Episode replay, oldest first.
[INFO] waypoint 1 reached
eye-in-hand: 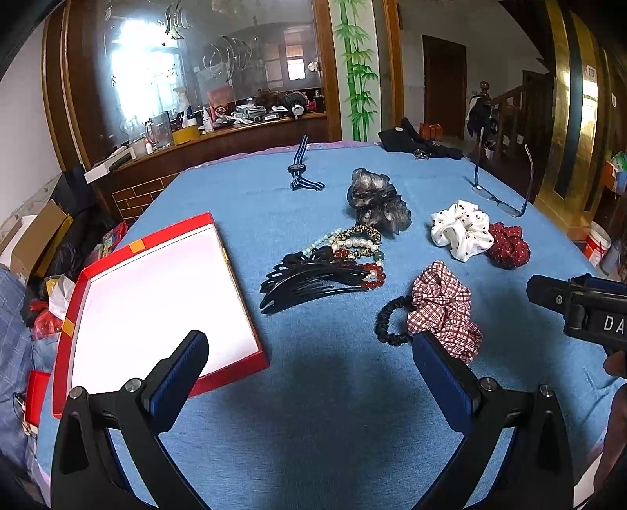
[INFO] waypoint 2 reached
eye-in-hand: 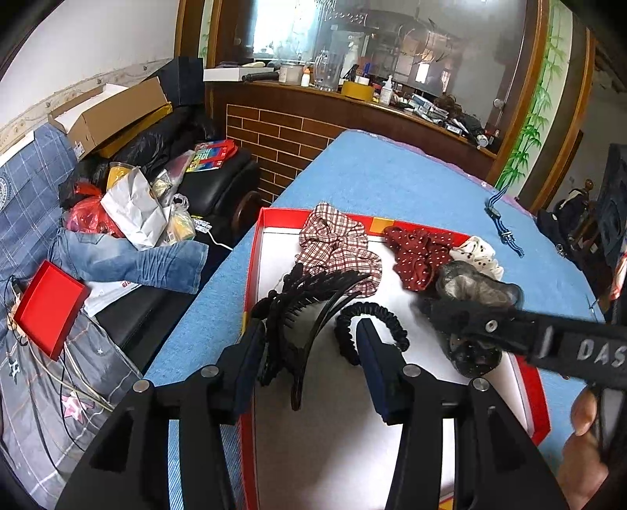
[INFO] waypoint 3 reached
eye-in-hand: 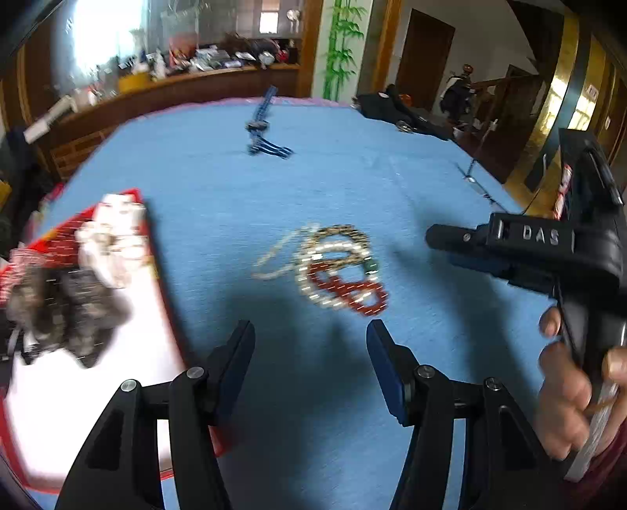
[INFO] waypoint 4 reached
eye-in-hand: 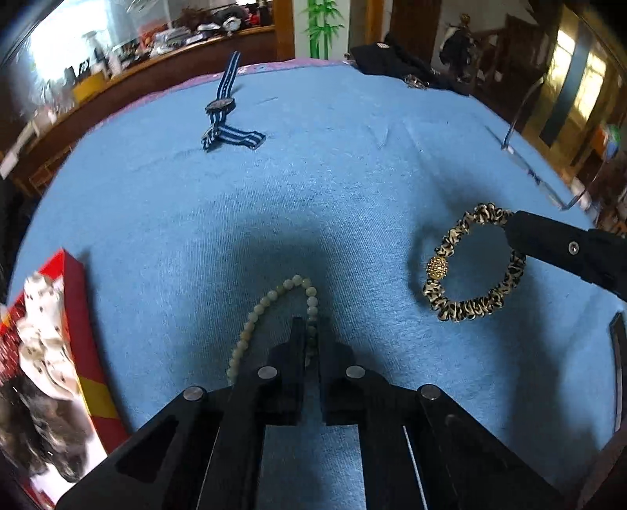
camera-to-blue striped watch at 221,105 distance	9.9 inches
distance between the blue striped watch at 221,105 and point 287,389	12.8 inches
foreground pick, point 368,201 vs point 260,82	Point 368,201
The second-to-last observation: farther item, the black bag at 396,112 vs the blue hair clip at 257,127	The black bag
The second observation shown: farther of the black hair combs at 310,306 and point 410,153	Point 410,153
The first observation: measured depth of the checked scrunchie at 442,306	6.9 inches
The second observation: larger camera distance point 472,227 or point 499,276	Point 472,227
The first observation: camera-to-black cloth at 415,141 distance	23.2 inches
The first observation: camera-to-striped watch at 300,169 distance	20.3 inches
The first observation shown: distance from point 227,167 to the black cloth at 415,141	21.5 inches
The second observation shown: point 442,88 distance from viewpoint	24.6 inches
